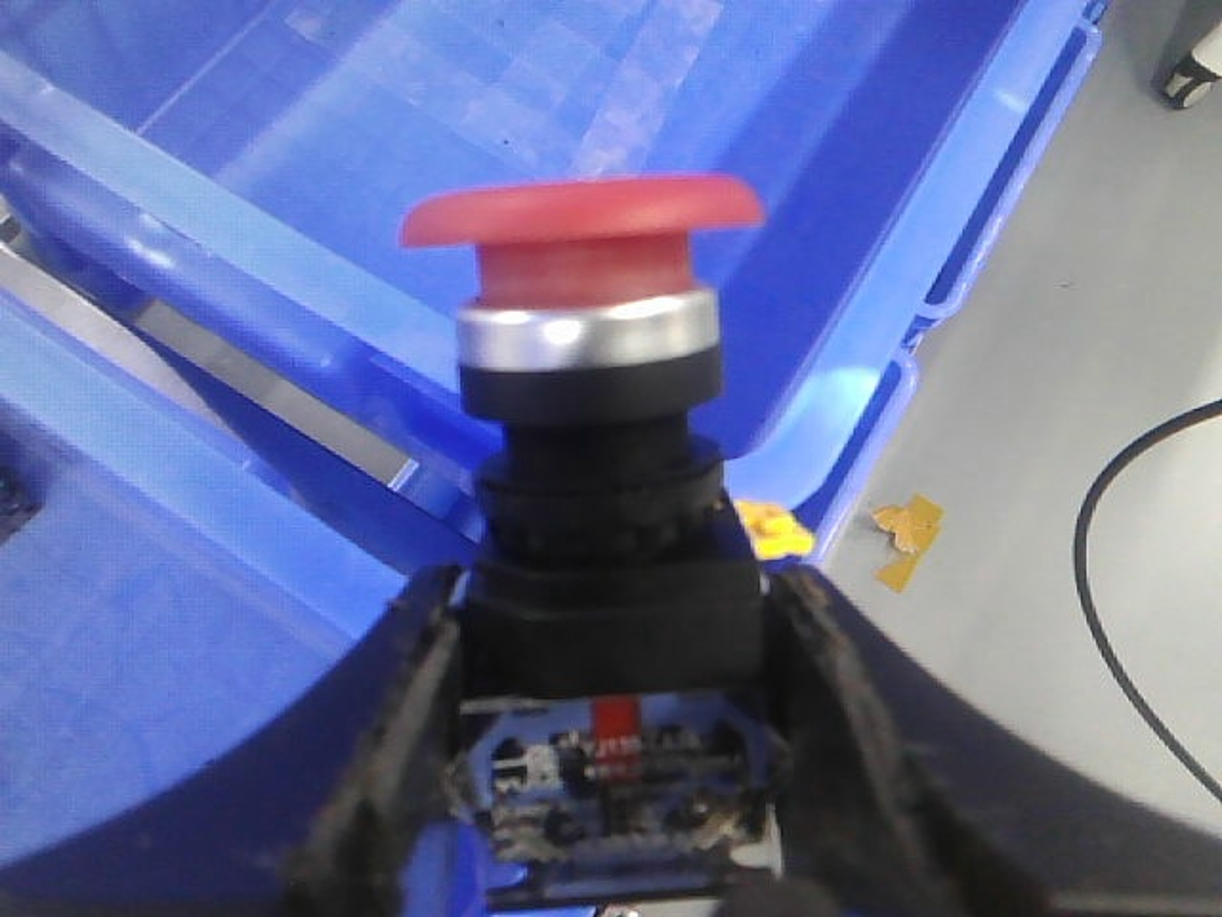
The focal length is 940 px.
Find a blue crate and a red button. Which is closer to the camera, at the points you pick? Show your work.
Blue crate: pixel (631, 115), depth: about 43.8 cm
Red button: pixel (583, 214), depth: about 9.6 cm
Comparison: 9.6 < 43.8
Closer: red button
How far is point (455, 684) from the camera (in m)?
0.100
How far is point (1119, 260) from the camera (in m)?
1.078
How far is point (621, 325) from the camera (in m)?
0.098
